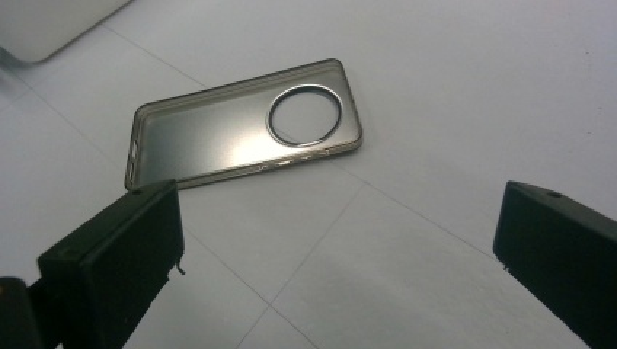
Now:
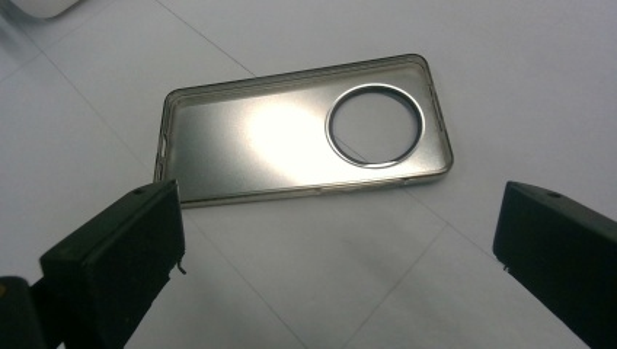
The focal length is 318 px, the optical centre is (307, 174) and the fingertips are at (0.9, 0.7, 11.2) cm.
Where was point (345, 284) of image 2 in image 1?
[284, 237]
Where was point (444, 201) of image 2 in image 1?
[362, 165]
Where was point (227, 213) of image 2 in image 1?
[188, 194]
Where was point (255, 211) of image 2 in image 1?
[209, 189]
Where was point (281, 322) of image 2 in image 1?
[233, 274]
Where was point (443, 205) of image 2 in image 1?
[360, 169]
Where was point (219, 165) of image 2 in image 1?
[180, 158]
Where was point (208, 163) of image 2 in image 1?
[171, 158]
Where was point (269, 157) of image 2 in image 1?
[221, 148]
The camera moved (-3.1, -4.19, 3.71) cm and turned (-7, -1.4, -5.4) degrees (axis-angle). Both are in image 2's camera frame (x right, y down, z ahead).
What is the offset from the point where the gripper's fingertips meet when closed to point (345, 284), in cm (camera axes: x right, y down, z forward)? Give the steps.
Match in image 1: (284, 237)
Lens distortion: small
With the camera's turn undone = (284, 237) rotated by (7, 1.4, 5.4) degrees = (288, 195)
Shift in y = 195 - 284 = -89 px
Pixels from centre = 195 - 174 = 21 px
Depth = (focal length × move down - pixels from centre × move ahead) / shift = (318 × (-4.19) - 21 × 3.71) / (-89) = (-1332.42 - 77.91) / (-89) = -1410.33 / (-89) = 15.8 cm
Right of the camera = (x - centre x) × depth / focal length = (345 - 307) × 15.8 / 318 = 1.9 cm
Down from the camera = (y - centre y) × depth / focal length = (284 - 174) × 15.8 / 318 = 5.5 cm
Offset = (right, down, depth) - fingertips = (1.9, 5.5, 15.8) - (0.9, 0.7, 11.2) = (1.0, 4.8, 4.6) cm
Between the fingers? no
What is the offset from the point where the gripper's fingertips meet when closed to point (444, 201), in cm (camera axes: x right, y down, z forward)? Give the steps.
Match in image 1: (362, 165)
Lens distortion: small
With the camera's turn undone = (362, 165) rotated by (7, 1.4, 5.4) degrees = (373, 131)
Shift in x = 373 - 444 = -71 px
Pixels from centre = 373 - 307 = 66 px
Depth = (focal length × move right - pixels from centre × move ahead) / shift = (318 × (-3.1) - 66 × 3.71) / (-71) = (-985.8 - 244.86) / (-71) = -1230.66 / (-71) = 17.3 cm
Right of the camera = (x - centre x) × depth / focal length = (444 - 307) × 17.3 / 318 = 7.5 cm
Down from the camera = (y - centre y) × depth / focal length = (201 - 174) × 17.3 / 318 = 1.5 cm
Offset = (right, down, depth) - fingertips = (7.5, 1.5, 17.3) - (0.9, 0.7, 11.2) = (6.6, 0.8, 6.1) cm
Between the fingers? no
